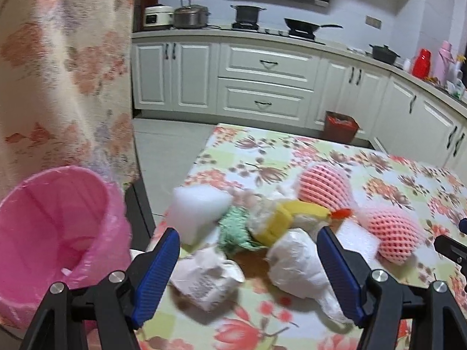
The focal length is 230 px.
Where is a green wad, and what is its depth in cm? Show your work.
Location: (234, 229)
Edge pixels: (217, 241), (247, 227)
Size in the image = sqrt((247 - 217)**2 + (241 - 227)**2) = 33 px
True size ~ 4.2 cm
Depth = focal length * true size / size in the image = 230 * 4.2 / 33 = 29.3 cm
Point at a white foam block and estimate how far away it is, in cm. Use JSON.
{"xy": [198, 206], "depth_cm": 28.7}
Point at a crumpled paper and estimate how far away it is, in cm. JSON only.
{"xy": [209, 277], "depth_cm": 21.2}
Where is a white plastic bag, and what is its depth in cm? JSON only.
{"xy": [294, 263], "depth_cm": 22.2}
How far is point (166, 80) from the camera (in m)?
1.658
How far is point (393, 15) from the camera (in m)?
1.494
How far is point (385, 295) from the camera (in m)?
0.060
